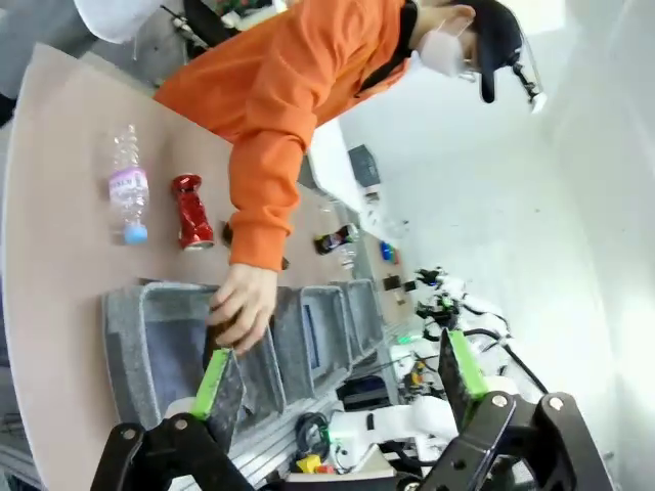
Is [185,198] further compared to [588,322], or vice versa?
[588,322]

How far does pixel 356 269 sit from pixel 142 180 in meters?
1.488

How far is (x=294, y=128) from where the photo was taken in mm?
546

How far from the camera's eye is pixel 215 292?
483 mm

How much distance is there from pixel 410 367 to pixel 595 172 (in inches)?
88.35

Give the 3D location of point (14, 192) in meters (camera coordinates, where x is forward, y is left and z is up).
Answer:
(0.304, 0.350, 0.065)

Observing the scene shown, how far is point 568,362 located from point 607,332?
0.551 meters

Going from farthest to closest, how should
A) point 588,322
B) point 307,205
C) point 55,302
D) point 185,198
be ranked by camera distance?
point 588,322 → point 307,205 → point 185,198 → point 55,302

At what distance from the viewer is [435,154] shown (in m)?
3.744

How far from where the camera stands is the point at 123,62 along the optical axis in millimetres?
1619

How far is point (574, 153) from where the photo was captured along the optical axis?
281.9 centimetres

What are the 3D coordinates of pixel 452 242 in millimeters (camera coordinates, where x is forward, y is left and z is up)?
(3793, -1329, 84)

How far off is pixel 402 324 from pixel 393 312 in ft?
0.802

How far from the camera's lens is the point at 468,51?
0.669m

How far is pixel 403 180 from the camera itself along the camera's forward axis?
397.7 centimetres

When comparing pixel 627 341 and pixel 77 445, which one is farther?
pixel 627 341

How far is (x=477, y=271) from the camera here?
3702mm

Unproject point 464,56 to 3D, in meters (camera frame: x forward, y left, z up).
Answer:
(0.681, -0.292, 0.416)

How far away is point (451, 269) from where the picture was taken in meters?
3.790

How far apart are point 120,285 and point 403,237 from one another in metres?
3.397

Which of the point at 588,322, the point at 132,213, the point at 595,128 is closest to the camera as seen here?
the point at 132,213

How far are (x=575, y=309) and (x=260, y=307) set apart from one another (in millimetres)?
3958

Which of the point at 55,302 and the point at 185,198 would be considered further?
the point at 185,198
